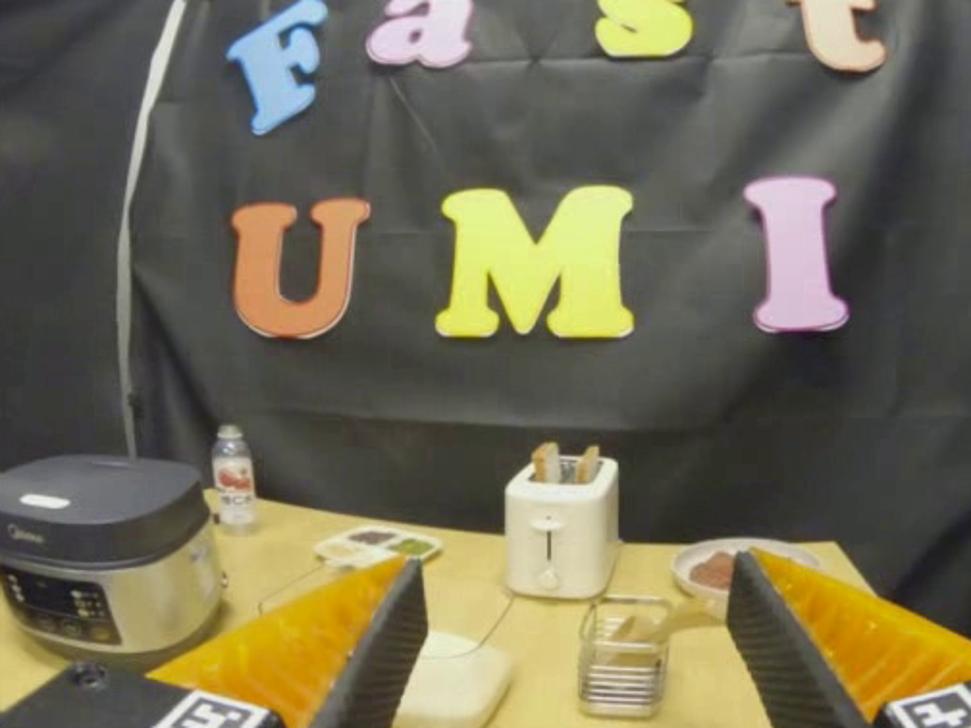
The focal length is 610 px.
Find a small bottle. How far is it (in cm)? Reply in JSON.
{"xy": [236, 470], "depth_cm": 79.9}
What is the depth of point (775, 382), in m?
0.98
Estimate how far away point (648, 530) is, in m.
0.99
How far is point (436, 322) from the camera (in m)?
1.08
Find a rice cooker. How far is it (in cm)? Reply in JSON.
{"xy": [99, 524], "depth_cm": 38.1}
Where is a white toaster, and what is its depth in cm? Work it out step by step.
Pixel: (561, 515)
Edges: (505, 527), (617, 527)
Size in pixels = 617 - 505 = 112 px
Actual size: about 13.4 cm
Depth = focal length * actual size / size in pixels = 610 * 13.4 / 112 = 73.0 cm
